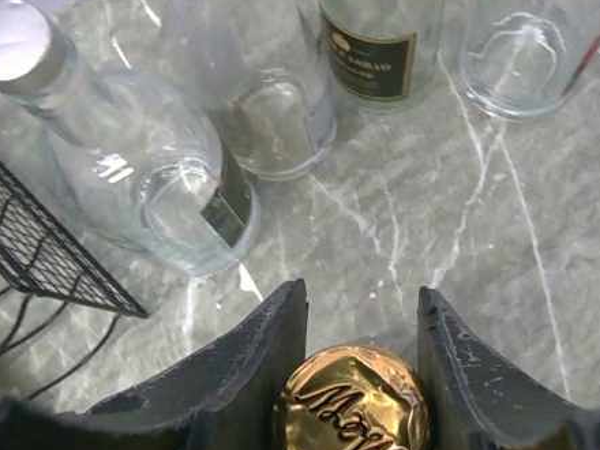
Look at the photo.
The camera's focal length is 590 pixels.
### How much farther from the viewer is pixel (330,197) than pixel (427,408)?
348 millimetres

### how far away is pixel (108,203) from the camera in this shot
322 millimetres

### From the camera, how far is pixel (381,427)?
98 millimetres

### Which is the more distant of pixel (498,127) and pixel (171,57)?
pixel (498,127)

